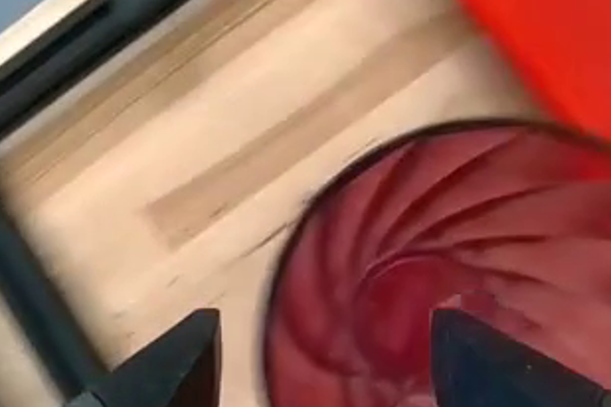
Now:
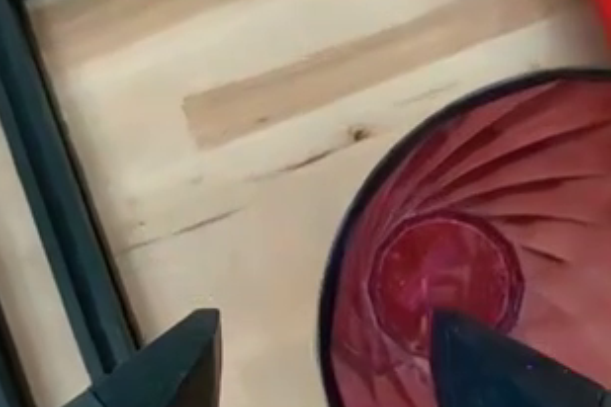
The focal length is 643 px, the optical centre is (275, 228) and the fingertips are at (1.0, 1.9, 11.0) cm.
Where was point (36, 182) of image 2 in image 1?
[26, 321]
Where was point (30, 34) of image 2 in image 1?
out of view
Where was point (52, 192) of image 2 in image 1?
[43, 326]
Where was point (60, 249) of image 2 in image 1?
[61, 377]
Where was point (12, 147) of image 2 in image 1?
out of view
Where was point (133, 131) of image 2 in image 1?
[104, 251]
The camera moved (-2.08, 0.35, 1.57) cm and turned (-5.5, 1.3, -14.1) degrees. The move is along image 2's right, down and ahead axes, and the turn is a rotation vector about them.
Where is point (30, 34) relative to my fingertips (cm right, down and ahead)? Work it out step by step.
Same point in image 1: out of view, so can't triangulate
Depth by eye ~ 27.9 cm
Right of the camera = (x - centre x) * depth / focal length = (30 - 275) * 27.9 / 643 = -10.6 cm
Down from the camera = (y - centre y) * depth / focal length = (34 - 228) * 27.9 / 643 = -8.4 cm
Offset = (right, down, depth) - fingertips = (-10.6, -8.4, 27.9) - (1.0, 1.9, 11.0) = (-11.6, -10.3, 16.9) cm
Would closing now pinch that exact spot? no
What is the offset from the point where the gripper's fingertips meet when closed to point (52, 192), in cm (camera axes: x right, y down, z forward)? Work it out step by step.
Same point in image 1: (43, 326)
Lens distortion: small
With the camera's turn undone = (43, 326) rotated by (5.5, -1.3, 14.1) degrees = (18, 204)
Shift in x = 18 - 52 = -34 px
Pixels from centre = 18 - 275 = -257 px
Depth = (focal length * move right - pixels from centre * move ahead) / shift = (643 * (-2.08) - (-257) * 1.57) / (-34) = (-1337.44 - (-403.49)) / (-34) = -933.95 / (-34) = 27.5 cm
Right of the camera = (x - centre x) * depth / focal length = (52 - 275) * 27.5 / 643 = -9.5 cm
Down from the camera = (y - centre y) * depth / focal length = (192 - 228) * 27.5 / 643 = -1.5 cm
Offset = (right, down, depth) - fingertips = (-9.5, -1.5, 27.5) - (1.0, 1.9, 11.0) = (-10.5, -3.4, 16.5) cm
Would closing now pinch that exact spot? no
